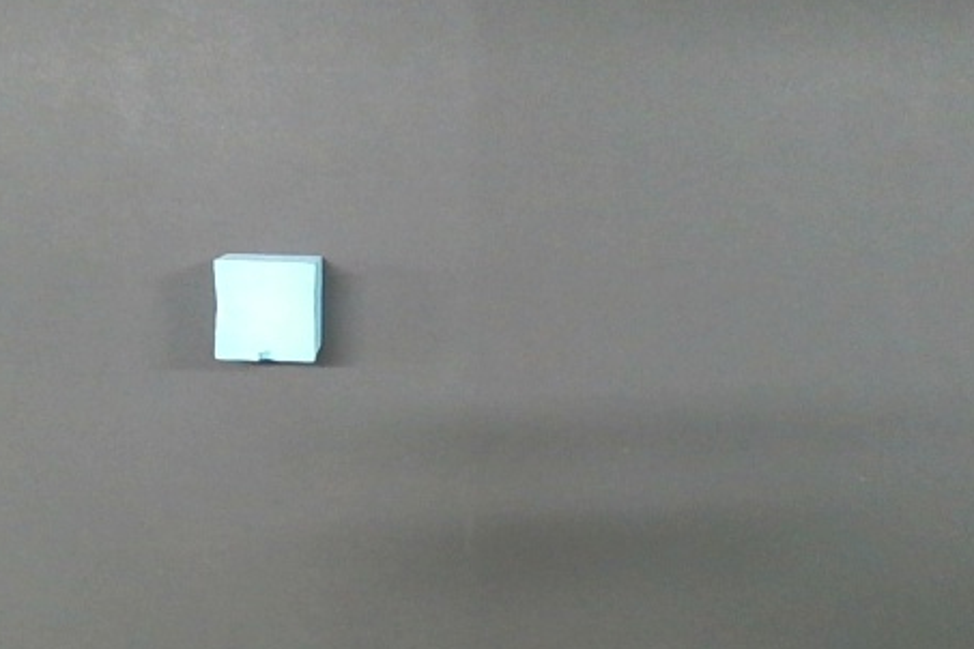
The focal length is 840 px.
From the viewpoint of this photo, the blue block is 511 millimetres away.
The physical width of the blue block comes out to 64 millimetres.
